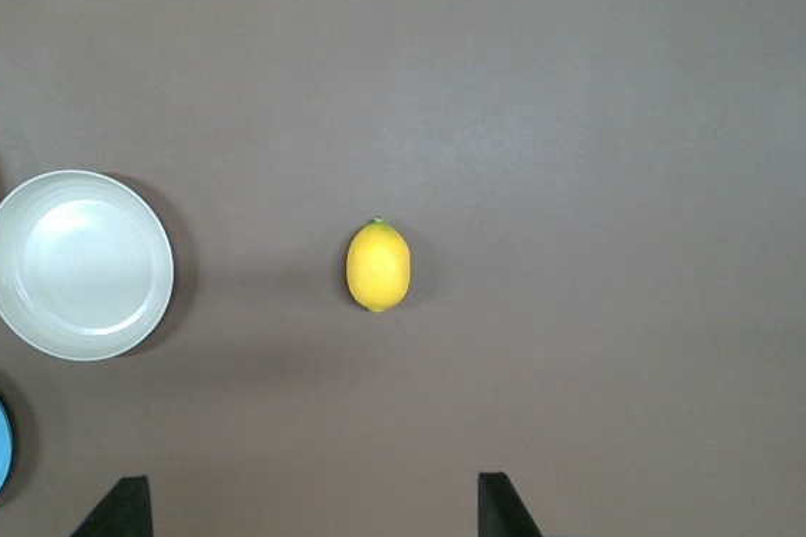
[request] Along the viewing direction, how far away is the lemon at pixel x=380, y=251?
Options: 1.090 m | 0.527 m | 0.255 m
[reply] 0.527 m
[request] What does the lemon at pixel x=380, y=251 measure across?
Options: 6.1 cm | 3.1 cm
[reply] 6.1 cm
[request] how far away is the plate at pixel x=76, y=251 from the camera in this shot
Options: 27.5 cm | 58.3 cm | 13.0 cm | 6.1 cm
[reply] 58.3 cm
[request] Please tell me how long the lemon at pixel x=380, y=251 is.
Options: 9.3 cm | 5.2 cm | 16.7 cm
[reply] 9.3 cm
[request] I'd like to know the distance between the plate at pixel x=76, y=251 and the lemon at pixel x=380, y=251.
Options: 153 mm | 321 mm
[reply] 321 mm
